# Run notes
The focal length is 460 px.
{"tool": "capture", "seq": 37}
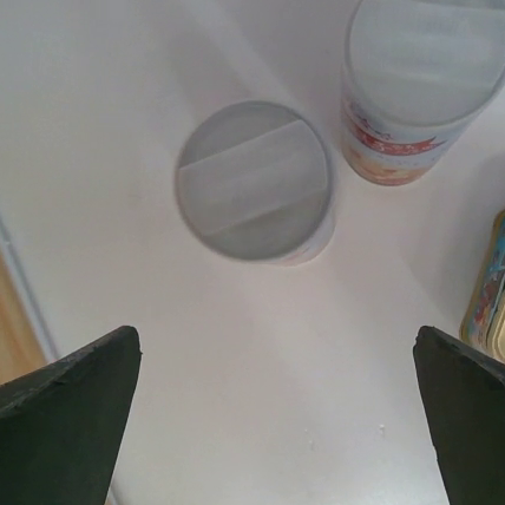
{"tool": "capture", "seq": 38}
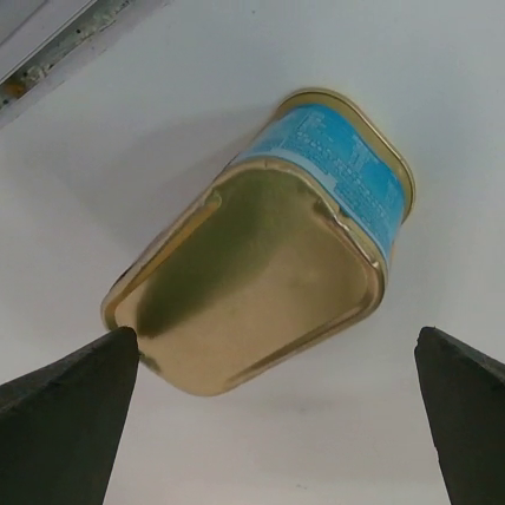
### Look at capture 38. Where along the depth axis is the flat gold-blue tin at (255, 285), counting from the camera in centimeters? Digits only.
12.5

